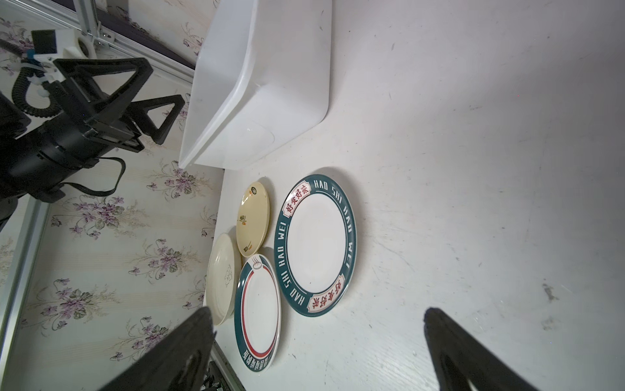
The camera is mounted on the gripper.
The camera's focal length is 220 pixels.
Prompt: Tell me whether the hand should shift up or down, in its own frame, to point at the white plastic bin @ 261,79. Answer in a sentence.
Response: In gripper coordinates, pointing straight at the white plastic bin @ 261,79 requires the gripper to move up.

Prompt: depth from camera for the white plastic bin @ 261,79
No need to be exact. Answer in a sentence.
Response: From the viewpoint of this photo, the white plastic bin @ 261,79 is 263 millimeters away.

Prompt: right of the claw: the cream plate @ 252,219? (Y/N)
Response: N

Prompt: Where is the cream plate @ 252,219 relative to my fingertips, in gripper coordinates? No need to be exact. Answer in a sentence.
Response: Measured from the fingertips in the gripper frame, the cream plate @ 252,219 lies 144 millimeters to the left, 183 millimeters down and 360 millimeters forward.

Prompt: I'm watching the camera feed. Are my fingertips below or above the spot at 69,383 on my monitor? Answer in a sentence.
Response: In the photo, the fingertips are above the spot at 69,383.

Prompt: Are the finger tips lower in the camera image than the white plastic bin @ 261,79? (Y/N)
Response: Y.

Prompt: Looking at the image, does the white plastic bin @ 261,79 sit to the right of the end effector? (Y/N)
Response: N

